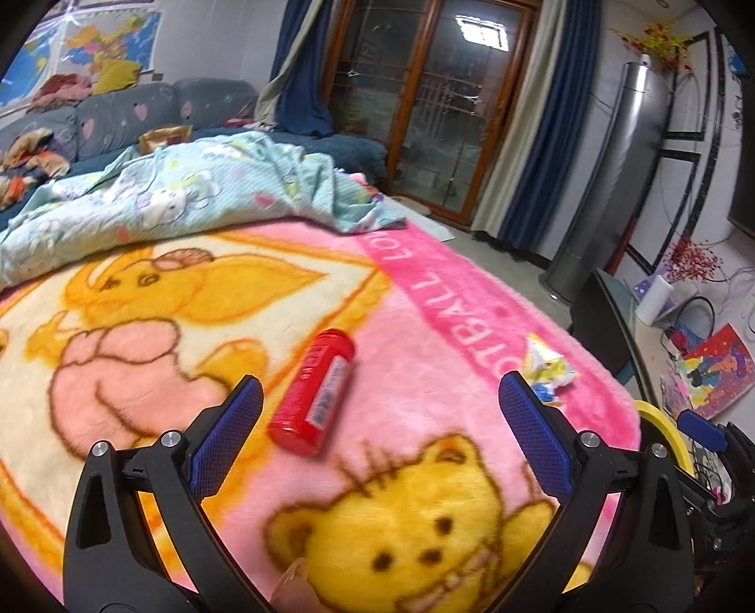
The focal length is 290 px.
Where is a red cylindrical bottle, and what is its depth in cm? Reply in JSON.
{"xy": [313, 393], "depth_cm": 17.1}
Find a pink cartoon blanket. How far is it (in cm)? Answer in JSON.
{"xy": [424, 293], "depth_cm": 34.3}
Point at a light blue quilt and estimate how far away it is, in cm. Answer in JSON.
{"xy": [188, 188], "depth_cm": 32.4}
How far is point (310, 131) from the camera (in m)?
1.960
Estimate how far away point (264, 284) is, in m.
0.288
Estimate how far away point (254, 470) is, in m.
0.143
